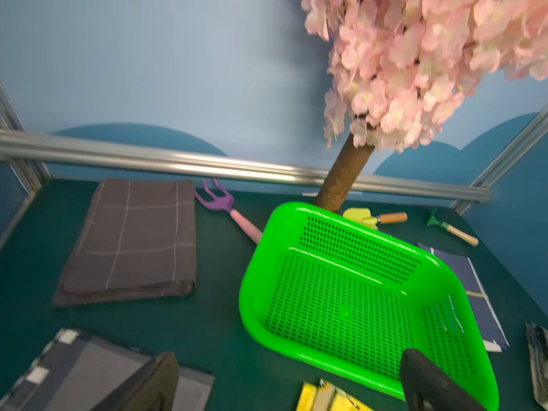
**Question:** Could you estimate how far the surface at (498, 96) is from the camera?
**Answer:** Roughly 20.2 inches from the viewpoint.

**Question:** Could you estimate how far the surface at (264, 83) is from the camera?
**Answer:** Roughly 16.5 inches from the viewpoint.

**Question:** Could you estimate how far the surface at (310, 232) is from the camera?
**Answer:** Roughly 17.2 inches from the viewpoint.

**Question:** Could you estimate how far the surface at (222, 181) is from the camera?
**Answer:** Roughly 20.7 inches from the viewpoint.

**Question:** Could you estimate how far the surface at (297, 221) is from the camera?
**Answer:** Roughly 16.8 inches from the viewpoint.

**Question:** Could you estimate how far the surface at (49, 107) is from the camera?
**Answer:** Roughly 16.6 inches from the viewpoint.

